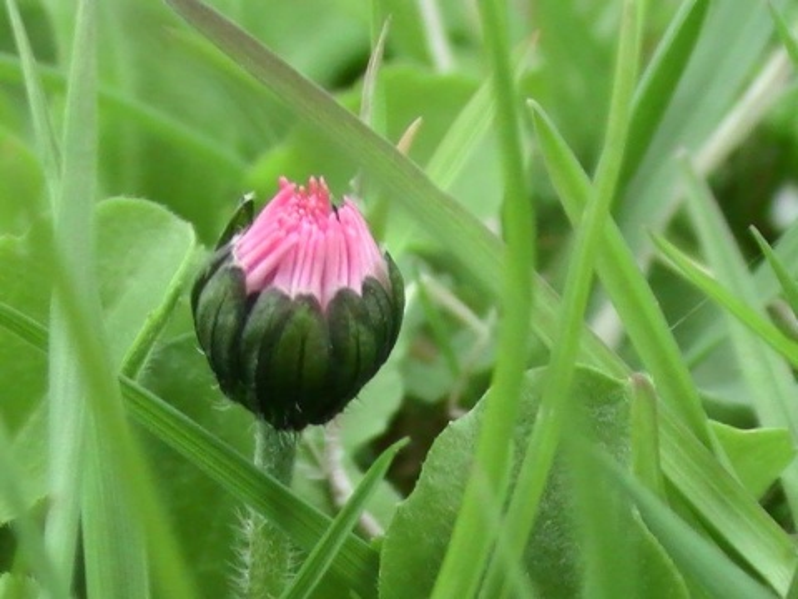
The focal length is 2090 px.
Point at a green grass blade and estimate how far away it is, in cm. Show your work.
Pixel: (625, 285)
Endpoints: (532, 105), (709, 445)
Size in the image = sqrt((709 - 532)^2 + (445 - 105)^2) = 383 px
Actual size ≈ 1.7 cm
Distance from the camera = focal length * actual size / size in the image = 2090 * 1.7 / 383 = 9.3 cm
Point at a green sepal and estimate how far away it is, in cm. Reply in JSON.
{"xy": [295, 366], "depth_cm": 8.6}
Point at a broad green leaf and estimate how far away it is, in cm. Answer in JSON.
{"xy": [137, 263], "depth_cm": 10.4}
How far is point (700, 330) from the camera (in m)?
0.112
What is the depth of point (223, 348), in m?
0.087
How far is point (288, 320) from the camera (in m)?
0.086
